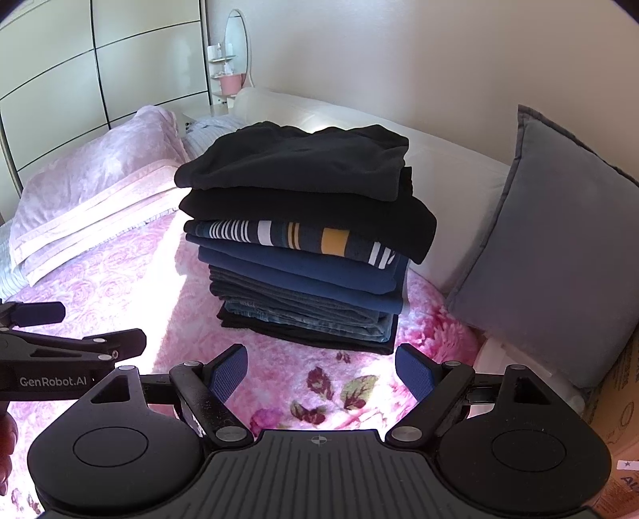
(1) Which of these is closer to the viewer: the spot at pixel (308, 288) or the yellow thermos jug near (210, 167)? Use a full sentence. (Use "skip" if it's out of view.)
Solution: skip
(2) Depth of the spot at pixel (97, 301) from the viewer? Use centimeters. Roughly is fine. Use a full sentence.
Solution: Measured from the camera, the spot at pixel (97, 301) is 68 centimeters away.
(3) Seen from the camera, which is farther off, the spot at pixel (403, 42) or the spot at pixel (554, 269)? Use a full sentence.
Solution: Of the spot at pixel (403, 42) and the spot at pixel (554, 269), the more remote from the camera is the spot at pixel (403, 42).
